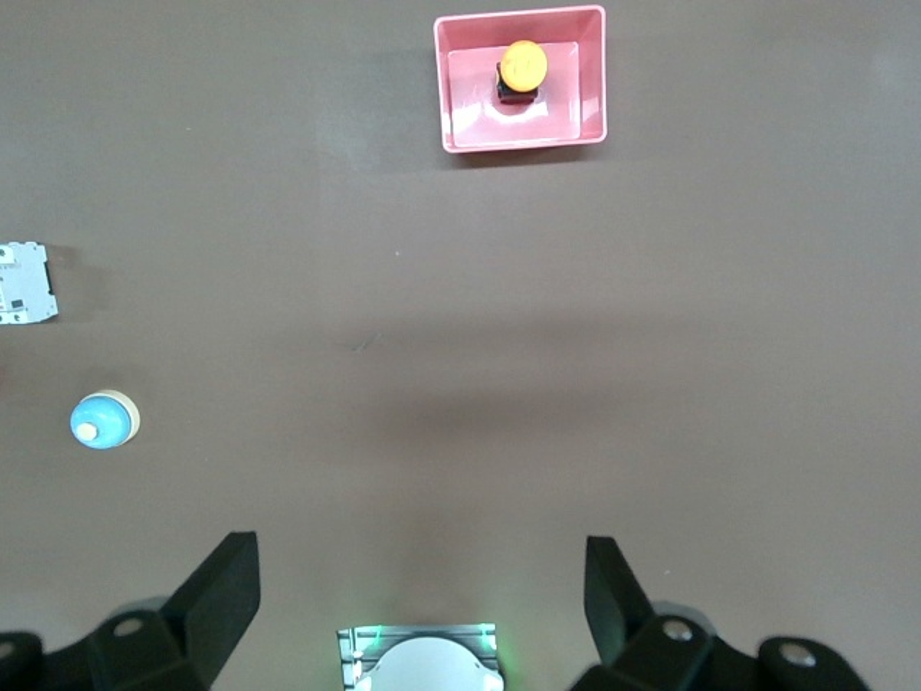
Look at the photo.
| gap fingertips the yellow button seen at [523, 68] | 16.6 in |
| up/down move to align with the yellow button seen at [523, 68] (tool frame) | up: 10.1 in |
